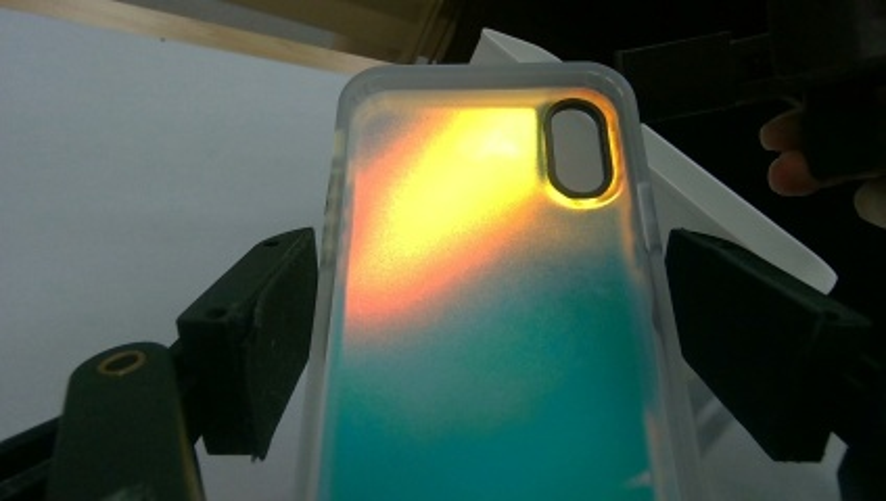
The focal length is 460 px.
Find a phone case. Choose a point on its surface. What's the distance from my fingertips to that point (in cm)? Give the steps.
Where the fingertips would meet: at (483, 258), depth ≈ 11.2 cm
Phone case: at (490, 391), depth ≈ 7.9 cm
Ahead = object depth - fingertip depth = 7.9 - 11.2 = -3.3 cm
Right of the fingertips ≈ -0.2 cm
Down from the fingertips ≈ 2.2 cm
Straight-line distance = √(ahead² + right² + down²) = √((-3.3)² + (-0.2)² + 2.2²) = 4.0 cm
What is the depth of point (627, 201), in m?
0.09
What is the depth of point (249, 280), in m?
0.07
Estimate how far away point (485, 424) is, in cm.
7.7
